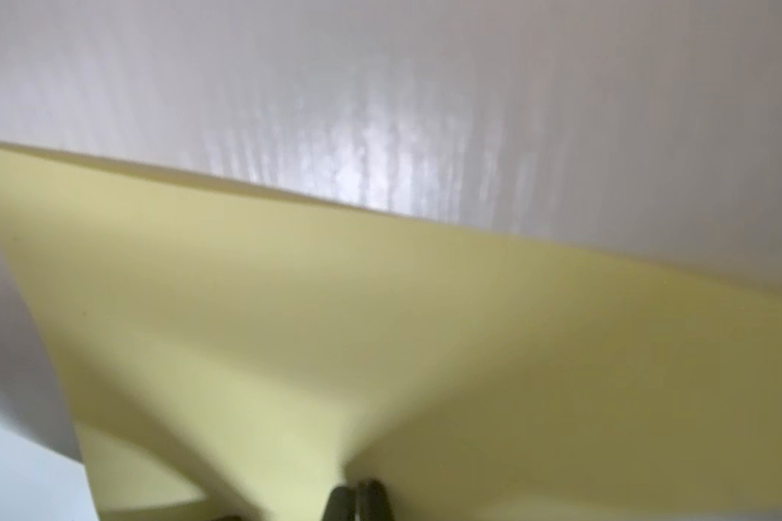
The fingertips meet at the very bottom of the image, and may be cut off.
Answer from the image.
hmm, the pale-yellow square paper @ [476, 350]... left of my hand or right?
Right
How far above or below the gripper's pointing line does the pale-yellow square paper @ [476, 350] sit in the in-hand camera? No need to be exact.
Up: 0.05 metres
